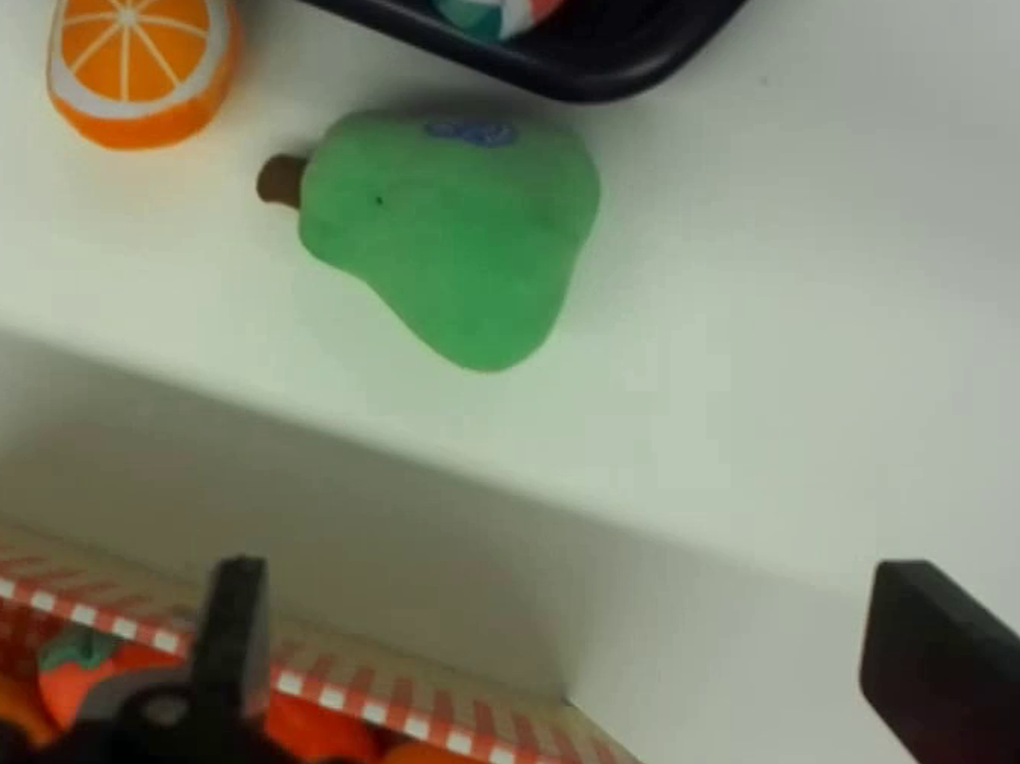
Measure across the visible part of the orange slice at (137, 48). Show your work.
Real span ≈ 5.2 cm
Opposite edges: (51, 39), (239, 60)
Span in pixels = √((239 − 51)² + (60 − 39)²) = 189 px
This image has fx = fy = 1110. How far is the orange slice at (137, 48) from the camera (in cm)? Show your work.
Distance from the camera = focal length × real span / span in pixels = 1110 × 5.2 / 189 = 30.5 cm
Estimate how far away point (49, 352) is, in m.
0.364
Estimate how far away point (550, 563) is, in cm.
35.1
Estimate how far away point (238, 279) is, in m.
0.349
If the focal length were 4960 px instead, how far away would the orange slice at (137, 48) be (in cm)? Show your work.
Distance from the camera = focal length × real span / span in pixels = 4960 × 5.2 / 189 = 136.5 cm
